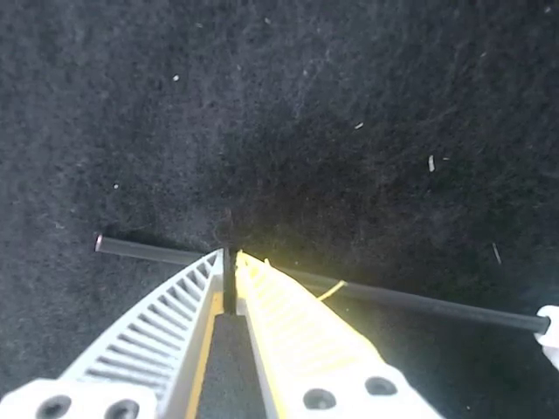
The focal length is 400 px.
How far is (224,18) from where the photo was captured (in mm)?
92

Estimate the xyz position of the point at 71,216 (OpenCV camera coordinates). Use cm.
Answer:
(-5.3, 0.3, 10.7)

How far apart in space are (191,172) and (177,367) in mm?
47

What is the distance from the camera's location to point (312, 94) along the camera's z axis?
0.317 feet

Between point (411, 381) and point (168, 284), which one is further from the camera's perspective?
point (411, 381)

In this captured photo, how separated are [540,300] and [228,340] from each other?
89 mm

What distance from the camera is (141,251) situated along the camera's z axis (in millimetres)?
110

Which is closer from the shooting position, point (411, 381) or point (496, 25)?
point (496, 25)

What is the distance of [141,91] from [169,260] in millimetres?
45

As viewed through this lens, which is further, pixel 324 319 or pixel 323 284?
pixel 323 284

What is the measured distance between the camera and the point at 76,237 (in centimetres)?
10.9

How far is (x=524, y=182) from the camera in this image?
0.10 metres

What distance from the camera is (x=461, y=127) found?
0.10 metres

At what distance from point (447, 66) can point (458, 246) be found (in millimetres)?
47

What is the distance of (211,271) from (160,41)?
5.8 cm

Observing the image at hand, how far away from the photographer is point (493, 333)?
11.5 cm

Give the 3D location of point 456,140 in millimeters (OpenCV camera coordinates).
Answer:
(46, -16, 99)

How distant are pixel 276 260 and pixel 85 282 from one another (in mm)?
55

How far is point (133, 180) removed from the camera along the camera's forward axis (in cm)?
10.4

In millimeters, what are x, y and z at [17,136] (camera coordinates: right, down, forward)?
(-64, -17, 101)

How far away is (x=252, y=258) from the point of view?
10.9cm
